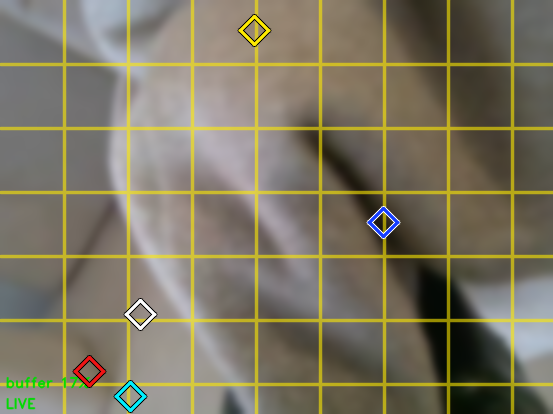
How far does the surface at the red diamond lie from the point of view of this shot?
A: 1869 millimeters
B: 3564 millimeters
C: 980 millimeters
C
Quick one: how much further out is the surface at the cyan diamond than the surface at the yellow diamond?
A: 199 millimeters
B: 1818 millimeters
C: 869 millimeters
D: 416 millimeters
C
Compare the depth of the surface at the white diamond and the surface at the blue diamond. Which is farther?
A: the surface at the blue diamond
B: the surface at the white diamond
B
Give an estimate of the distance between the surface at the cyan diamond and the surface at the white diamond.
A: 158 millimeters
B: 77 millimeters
A
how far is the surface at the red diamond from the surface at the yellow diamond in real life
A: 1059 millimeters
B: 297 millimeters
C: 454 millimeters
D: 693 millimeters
A
